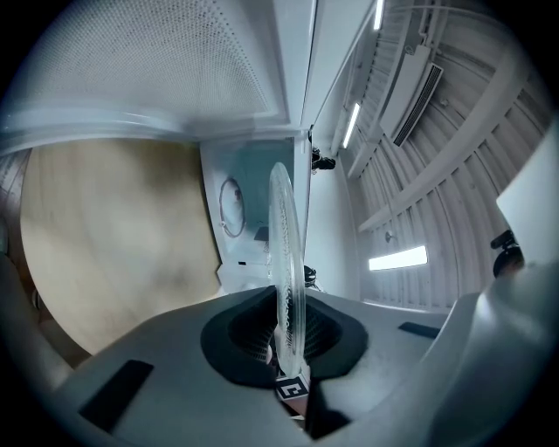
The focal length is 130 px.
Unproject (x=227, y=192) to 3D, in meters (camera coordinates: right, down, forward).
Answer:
(-0.148, -0.088, 0.354)

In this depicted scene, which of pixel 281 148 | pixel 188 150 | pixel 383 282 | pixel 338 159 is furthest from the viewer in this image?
pixel 338 159

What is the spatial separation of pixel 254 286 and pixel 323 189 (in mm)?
3540

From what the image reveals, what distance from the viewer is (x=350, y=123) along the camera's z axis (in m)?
2.501

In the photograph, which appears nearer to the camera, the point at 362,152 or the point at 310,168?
the point at 310,168

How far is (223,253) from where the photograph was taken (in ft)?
1.181

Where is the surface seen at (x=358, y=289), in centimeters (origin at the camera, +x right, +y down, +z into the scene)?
(177.5, 149.6, 255.1)

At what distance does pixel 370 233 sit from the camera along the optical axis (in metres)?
2.945

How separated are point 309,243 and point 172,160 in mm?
3014

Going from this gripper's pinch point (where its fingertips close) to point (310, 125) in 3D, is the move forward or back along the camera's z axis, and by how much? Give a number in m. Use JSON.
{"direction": "forward", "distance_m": 0.065}

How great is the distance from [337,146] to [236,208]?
4422mm

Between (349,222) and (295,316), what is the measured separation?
349.4 cm

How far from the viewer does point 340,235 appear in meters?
3.020

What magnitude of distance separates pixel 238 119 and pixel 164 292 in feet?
1.052

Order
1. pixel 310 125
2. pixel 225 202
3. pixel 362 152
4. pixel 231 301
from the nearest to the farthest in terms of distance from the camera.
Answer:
pixel 231 301 → pixel 310 125 → pixel 225 202 → pixel 362 152

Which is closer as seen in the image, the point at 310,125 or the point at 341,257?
the point at 310,125

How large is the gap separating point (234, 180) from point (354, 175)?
160.01 inches

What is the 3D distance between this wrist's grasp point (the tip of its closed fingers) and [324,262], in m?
3.024

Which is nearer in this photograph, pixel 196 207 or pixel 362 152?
pixel 196 207

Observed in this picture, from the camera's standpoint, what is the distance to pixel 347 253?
2.855 metres

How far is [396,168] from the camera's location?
6.448ft

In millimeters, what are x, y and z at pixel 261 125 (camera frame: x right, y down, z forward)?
(-30, -158, 182)

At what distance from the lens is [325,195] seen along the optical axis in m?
3.391

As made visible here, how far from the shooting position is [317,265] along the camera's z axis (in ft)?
9.271

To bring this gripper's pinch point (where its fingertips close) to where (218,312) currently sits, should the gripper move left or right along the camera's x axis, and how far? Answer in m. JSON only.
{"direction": "left", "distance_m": 0.044}

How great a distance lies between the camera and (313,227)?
3.133 meters

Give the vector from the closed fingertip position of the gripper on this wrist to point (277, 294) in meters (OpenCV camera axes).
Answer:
(-0.010, 0.004, -0.011)
